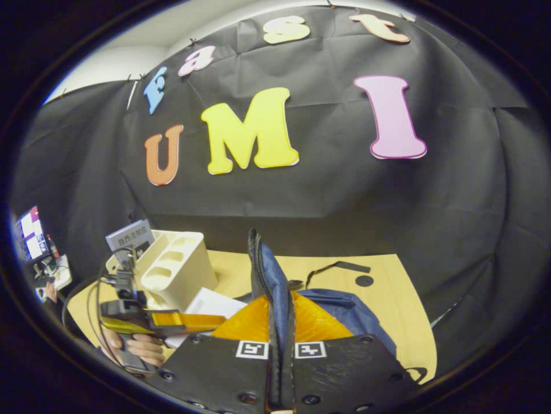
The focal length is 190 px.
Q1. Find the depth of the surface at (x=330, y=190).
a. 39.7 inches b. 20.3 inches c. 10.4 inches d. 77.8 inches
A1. b

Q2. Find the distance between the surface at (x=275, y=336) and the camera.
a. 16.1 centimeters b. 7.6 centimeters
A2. b

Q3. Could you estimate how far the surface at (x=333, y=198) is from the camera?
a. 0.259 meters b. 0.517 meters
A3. b

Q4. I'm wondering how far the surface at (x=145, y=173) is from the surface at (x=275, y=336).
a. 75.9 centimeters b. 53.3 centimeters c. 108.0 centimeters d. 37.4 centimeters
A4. c

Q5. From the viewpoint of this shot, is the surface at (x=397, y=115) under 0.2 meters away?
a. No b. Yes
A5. a

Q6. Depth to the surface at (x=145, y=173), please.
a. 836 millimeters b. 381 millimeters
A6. a

